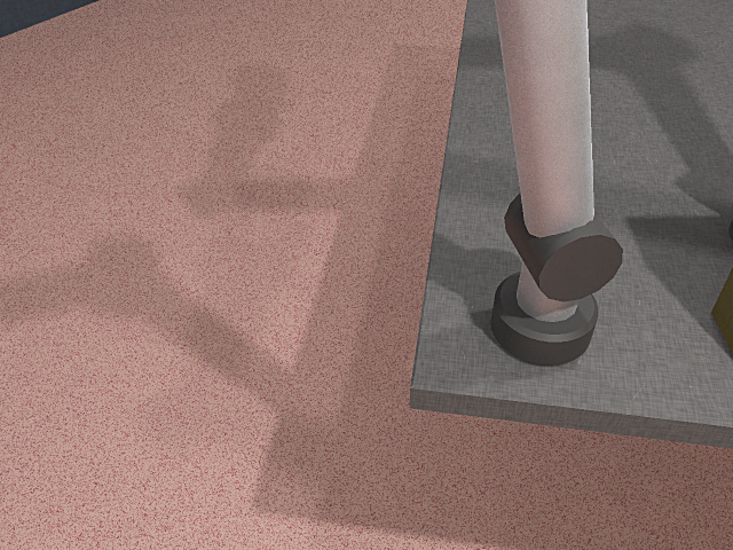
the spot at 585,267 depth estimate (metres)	0.465
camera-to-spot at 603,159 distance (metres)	0.735
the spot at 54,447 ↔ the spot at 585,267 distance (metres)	1.204
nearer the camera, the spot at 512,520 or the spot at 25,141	spot at 512,520
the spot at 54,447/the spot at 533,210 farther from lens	spot at 54,447
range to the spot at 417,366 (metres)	0.531
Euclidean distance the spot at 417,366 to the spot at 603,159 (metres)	0.358
